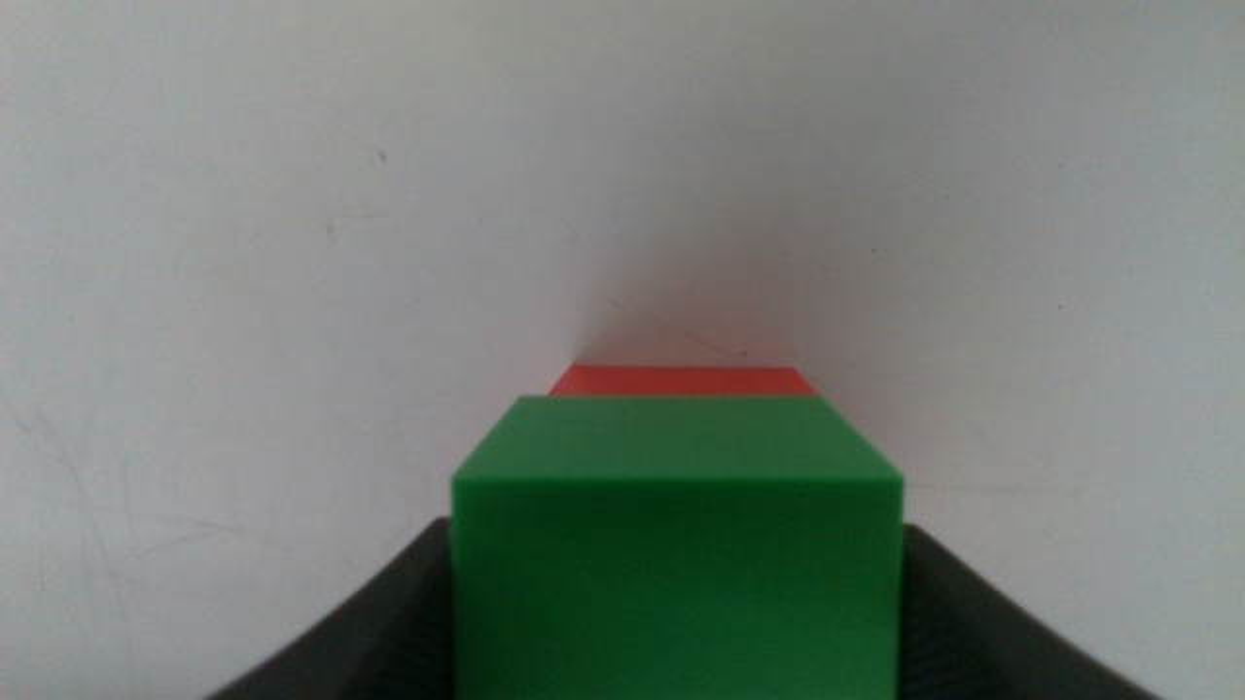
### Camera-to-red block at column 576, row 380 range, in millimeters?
182 mm from the camera.

